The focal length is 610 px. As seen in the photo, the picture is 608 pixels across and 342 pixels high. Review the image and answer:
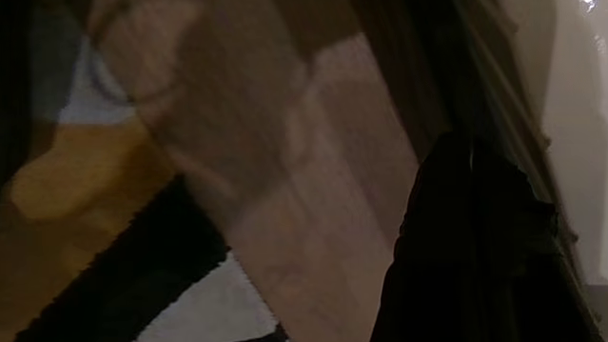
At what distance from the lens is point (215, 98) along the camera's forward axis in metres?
0.558

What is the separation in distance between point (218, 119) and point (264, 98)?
0.047 m

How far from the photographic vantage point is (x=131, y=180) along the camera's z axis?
1.967 ft

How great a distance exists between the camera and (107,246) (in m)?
0.632

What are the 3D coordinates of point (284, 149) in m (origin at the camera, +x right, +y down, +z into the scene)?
(-0.017, -0.020, 0.572)

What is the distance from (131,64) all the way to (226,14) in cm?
9.3

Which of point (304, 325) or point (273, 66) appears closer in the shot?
point (273, 66)

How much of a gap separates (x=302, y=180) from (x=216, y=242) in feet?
0.354

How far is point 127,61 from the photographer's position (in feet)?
1.808

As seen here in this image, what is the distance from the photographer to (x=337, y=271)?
62.1 cm

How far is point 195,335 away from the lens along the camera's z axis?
2.191ft

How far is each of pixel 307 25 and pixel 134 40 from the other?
144 mm

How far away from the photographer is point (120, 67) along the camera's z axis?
554 mm

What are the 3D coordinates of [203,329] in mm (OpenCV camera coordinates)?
(-103, 166, 663)

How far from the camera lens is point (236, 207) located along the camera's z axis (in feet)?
1.968

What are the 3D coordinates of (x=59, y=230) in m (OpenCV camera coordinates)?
(-0.230, 0.057, 0.631)

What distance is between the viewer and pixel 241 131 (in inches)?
22.37

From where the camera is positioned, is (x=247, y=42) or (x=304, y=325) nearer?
(x=247, y=42)

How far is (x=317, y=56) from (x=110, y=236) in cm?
27.0

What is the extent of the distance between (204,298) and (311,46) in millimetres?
284
